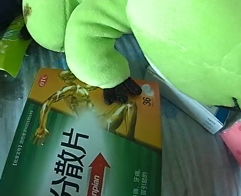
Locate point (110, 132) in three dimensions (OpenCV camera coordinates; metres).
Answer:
(-0.005, 0.019, 0.115)

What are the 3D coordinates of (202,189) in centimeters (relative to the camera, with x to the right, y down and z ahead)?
(5.9, 5.8, 13.0)

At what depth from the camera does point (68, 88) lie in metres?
0.129

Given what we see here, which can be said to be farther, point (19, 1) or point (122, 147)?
point (19, 1)

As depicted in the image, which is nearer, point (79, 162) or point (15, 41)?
point (79, 162)

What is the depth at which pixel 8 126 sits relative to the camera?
13.3cm

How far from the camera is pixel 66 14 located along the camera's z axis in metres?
0.128

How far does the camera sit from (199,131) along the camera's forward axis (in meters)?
0.154

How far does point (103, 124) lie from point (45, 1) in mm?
89

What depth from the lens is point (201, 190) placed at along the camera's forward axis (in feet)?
0.426

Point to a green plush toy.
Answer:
[173, 2]

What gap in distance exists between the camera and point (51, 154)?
101mm

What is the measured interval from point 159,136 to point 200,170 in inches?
1.88

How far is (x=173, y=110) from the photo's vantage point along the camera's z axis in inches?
6.31

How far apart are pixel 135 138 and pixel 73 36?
2.68 inches

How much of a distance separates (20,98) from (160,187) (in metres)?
0.116

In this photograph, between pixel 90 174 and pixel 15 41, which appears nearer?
pixel 90 174

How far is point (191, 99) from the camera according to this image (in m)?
0.147
